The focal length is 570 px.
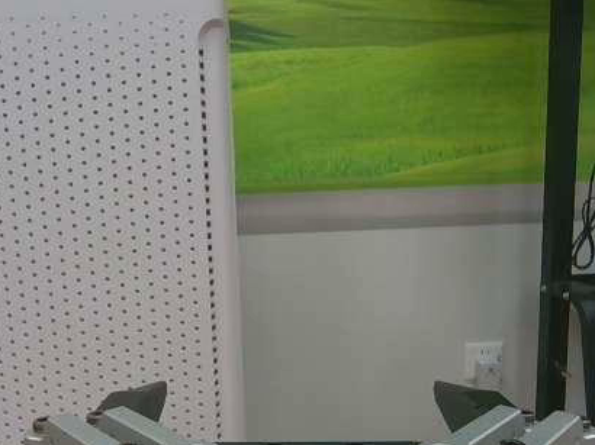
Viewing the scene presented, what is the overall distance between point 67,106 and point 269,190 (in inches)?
22.99

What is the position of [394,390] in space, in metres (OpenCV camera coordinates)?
(0.212, 0.371, 1.243)

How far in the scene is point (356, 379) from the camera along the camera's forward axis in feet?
4.054

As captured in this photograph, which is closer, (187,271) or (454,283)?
(187,271)

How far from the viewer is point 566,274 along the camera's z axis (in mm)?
1088

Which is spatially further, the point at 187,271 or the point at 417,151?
the point at 417,151

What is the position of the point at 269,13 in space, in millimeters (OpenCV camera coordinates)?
(-57, -413, 1153)

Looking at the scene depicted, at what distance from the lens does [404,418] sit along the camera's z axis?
125.0 centimetres

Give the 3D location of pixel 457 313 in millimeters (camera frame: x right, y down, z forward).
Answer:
(346, 198, 1236)

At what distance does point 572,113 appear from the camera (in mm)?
1068

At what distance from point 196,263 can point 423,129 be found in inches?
27.17

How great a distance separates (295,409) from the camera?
4.044 ft

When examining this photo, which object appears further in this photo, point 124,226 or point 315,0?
point 315,0

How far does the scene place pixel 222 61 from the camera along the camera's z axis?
2.177 feet

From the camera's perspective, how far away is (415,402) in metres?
1.249

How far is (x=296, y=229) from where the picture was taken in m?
1.196

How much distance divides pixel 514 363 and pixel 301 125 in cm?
69.6

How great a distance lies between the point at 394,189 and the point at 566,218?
0.331 metres

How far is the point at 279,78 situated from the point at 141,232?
60.7 centimetres

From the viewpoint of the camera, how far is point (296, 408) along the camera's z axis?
1.233 m

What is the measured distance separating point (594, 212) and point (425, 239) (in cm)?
36.2
